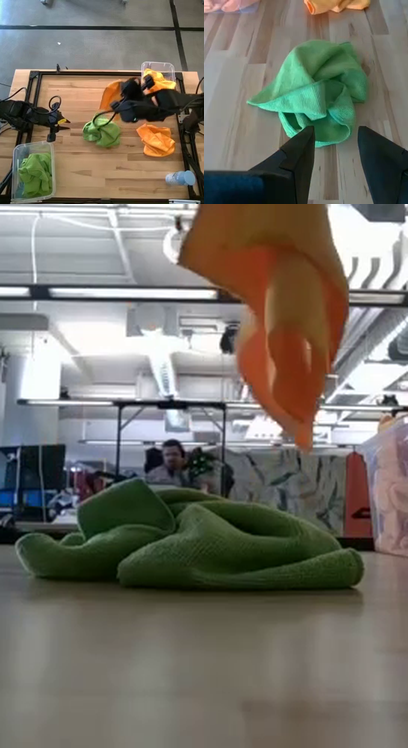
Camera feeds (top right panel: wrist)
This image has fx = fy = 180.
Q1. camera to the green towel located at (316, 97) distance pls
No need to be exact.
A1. Looks like 26 cm.

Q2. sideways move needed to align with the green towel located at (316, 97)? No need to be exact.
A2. That's 2 cm left.

